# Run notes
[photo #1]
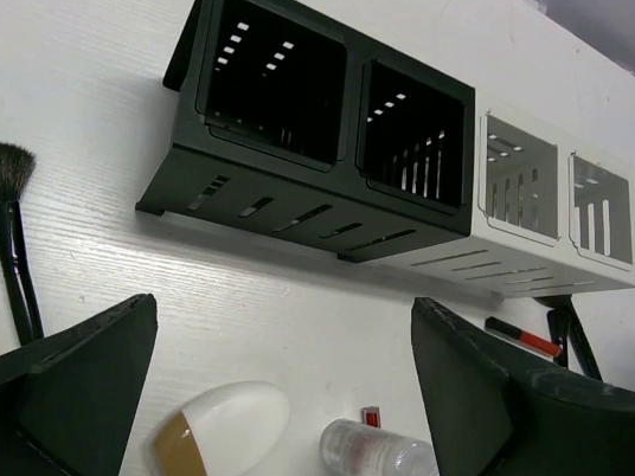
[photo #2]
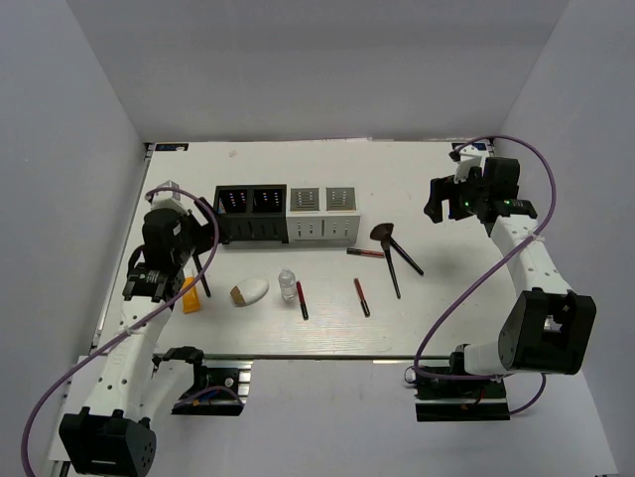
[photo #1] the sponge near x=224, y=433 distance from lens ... 0.303 m
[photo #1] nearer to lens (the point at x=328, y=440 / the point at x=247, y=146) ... the point at x=247, y=146
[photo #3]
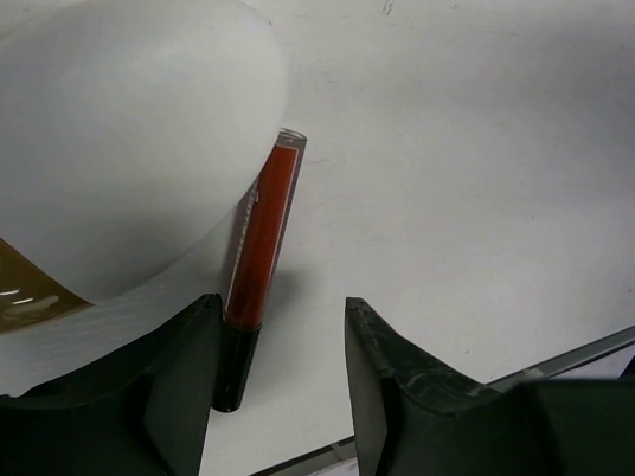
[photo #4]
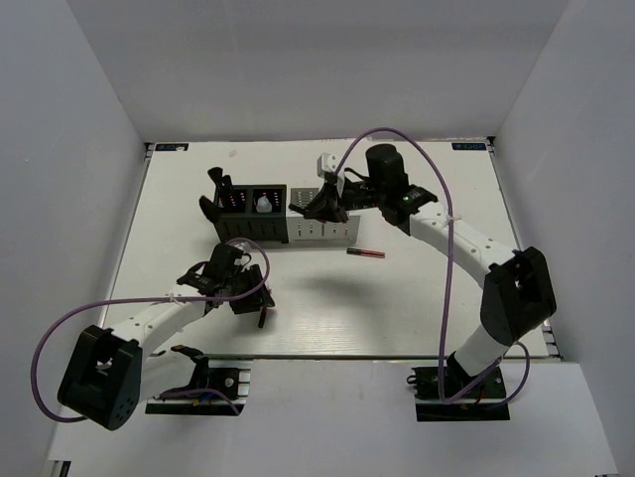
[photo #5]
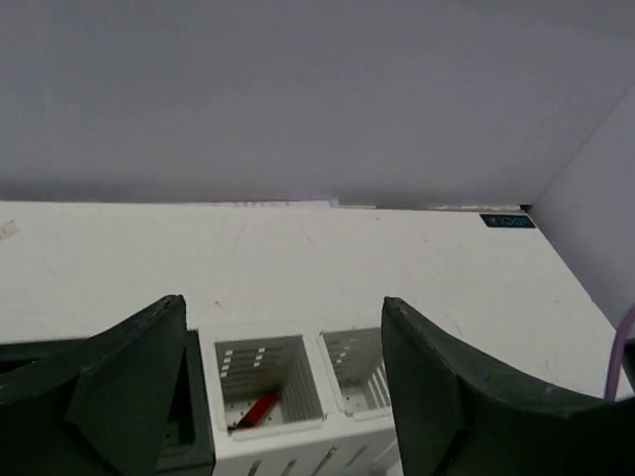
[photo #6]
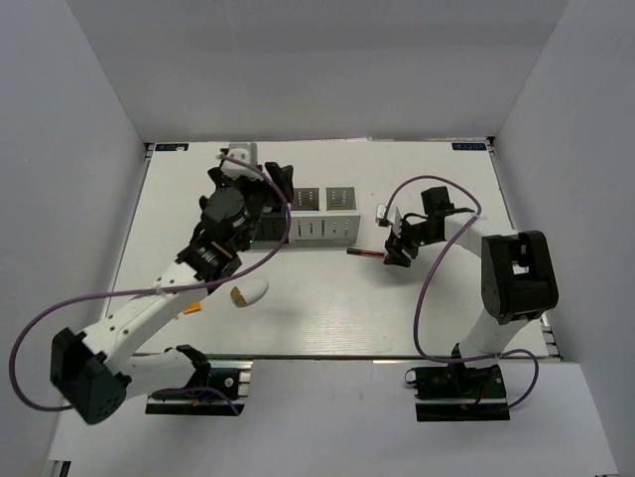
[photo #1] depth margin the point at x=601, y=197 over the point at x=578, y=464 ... 0.355 m
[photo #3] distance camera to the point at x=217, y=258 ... 0.150 m
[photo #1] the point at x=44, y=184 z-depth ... 0.298 m
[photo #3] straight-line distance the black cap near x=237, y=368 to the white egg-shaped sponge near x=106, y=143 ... 0.097 m
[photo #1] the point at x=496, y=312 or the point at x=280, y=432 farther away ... the point at x=496, y=312
